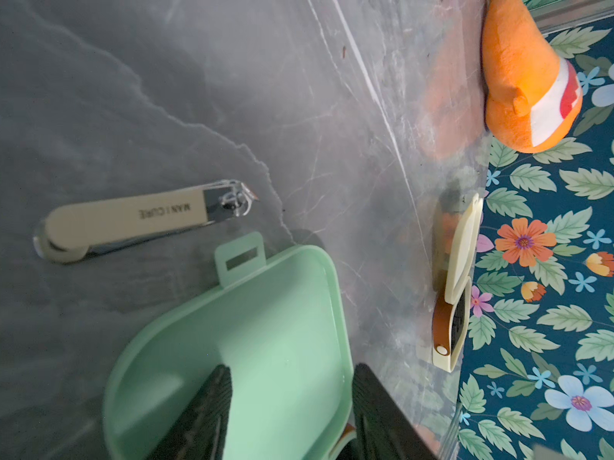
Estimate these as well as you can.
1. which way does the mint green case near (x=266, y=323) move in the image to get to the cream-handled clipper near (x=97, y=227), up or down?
up
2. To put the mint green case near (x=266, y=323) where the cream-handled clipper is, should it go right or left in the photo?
left
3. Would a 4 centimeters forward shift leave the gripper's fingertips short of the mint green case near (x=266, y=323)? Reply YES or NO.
NO.
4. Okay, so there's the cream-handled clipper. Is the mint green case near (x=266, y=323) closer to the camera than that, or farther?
farther
